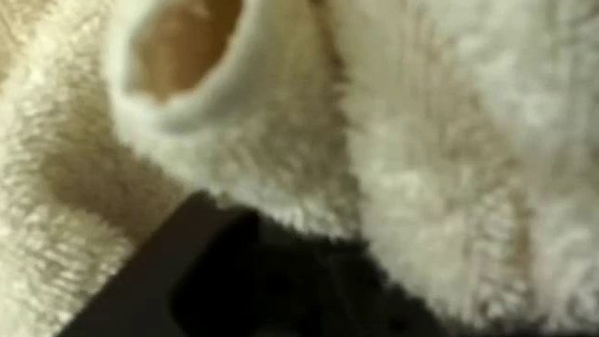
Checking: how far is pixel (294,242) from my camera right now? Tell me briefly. Along the camera's viewing axis, pixel (294,242) is 0.115 m out.
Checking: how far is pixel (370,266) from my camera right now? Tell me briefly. Along the camera's viewing axis, pixel (370,266) is 0.104 m out.
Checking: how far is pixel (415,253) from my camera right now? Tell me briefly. Along the camera's viewing axis, pixel (415,253) is 0.099 m out.
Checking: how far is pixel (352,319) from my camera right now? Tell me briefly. Along the camera's viewing axis, pixel (352,319) is 0.093 m out.
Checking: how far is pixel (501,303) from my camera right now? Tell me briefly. Along the camera's viewing axis, pixel (501,303) is 0.095 m out.
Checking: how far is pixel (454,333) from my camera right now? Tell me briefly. Along the camera's viewing axis, pixel (454,333) is 0.092 m out.
